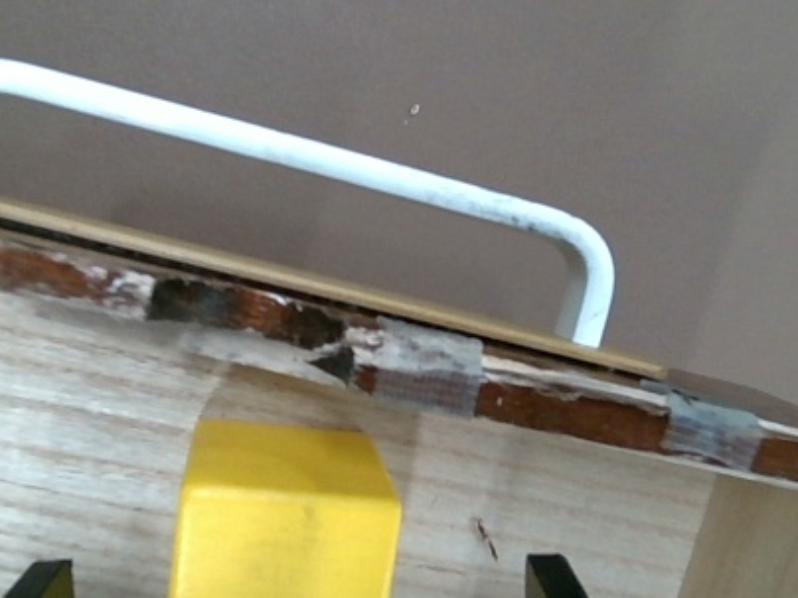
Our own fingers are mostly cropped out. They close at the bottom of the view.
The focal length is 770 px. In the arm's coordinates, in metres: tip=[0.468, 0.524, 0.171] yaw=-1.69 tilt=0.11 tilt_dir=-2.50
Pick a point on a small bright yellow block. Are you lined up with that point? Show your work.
Small bright yellow block: pixel (289, 525)
Going straight down, the gripper lands at: (302, 571)
Error right in the image ≈ -0.002 m
Error up in the image ≈ 0.012 m
Image right, in the arm's axes = (cos(yaw), sin(yaw)) = (cos(-1.69), sin(-1.69)) = (-0.119, -0.993)
Image up, in the arm's axes = (-sin(yaw), cos(yaw)) = (0.993, -0.119)
Move = error right * image right + error up * image up = -0.002 * (-0.119, -0.993) + 0.012 * (0.993, -0.119) = (0.012, 0.001) m
Goal = tip + move = (0.468, 0.524) + (0.012, 0.001) = (0.480, 0.525) m
Length of the move = sqrt(0.012^2 + 0.001^2) = 0.012 m
Lined up (within 0.02 m)? 0.012 < 0.02, so yes
